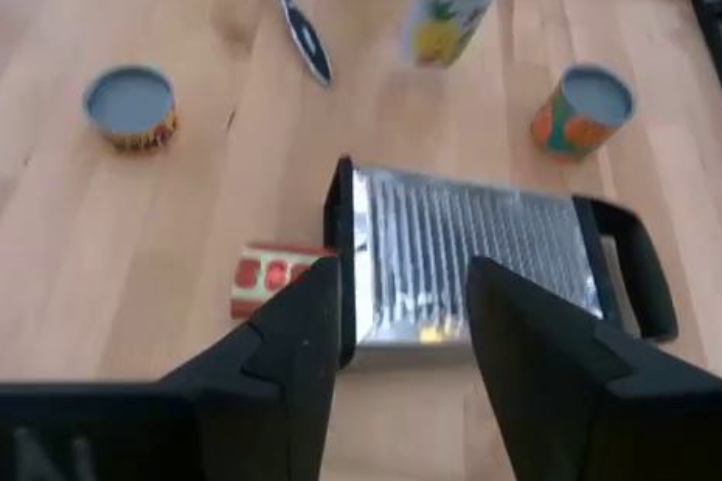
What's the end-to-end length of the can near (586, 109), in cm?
About 8.2 cm.
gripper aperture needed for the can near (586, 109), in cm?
Maybe 5.8 cm.
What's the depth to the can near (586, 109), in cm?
40.2 cm or so.
